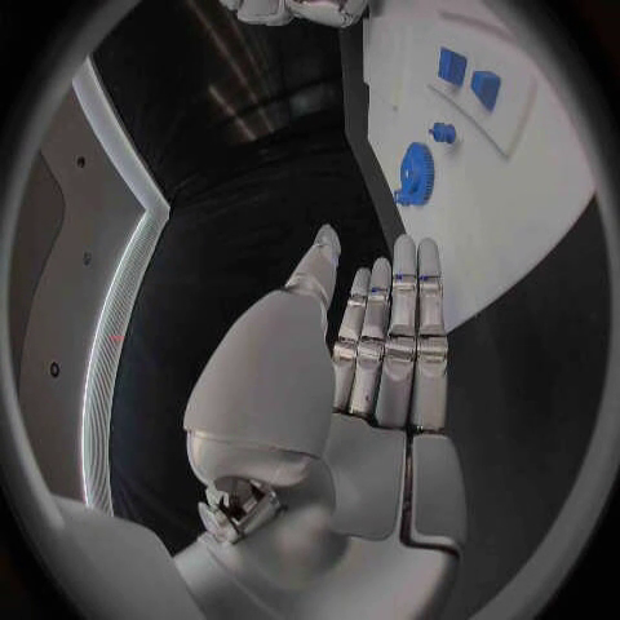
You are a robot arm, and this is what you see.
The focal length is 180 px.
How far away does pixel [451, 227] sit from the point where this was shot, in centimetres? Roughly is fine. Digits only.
14
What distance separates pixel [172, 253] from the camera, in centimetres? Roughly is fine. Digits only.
107
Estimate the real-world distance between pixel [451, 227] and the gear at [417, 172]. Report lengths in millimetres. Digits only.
69
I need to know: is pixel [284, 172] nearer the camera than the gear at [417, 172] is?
no
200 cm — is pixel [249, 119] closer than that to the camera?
yes
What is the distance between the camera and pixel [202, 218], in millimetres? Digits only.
1099
